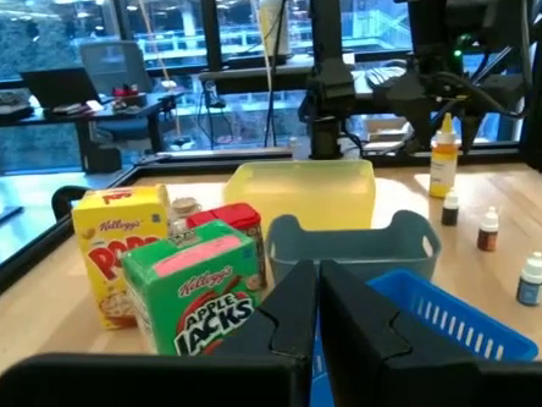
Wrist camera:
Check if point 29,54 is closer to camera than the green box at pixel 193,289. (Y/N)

N.

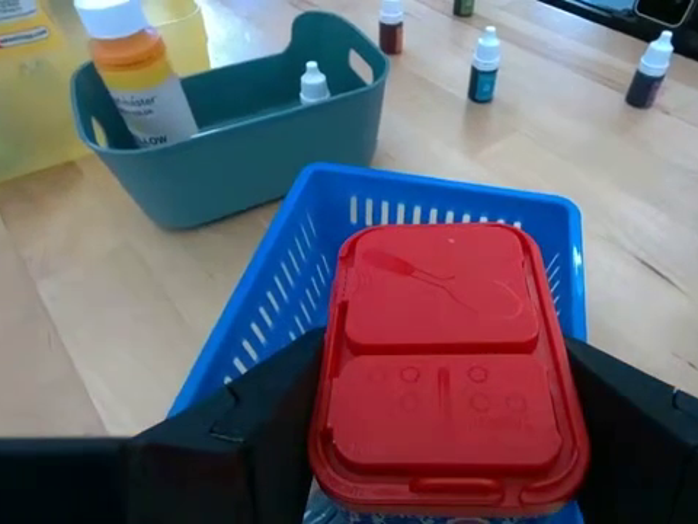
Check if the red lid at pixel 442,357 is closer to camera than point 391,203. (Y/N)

Y.

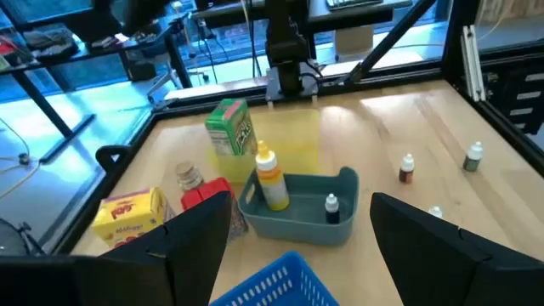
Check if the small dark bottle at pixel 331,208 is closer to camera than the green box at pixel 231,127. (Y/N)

Y.

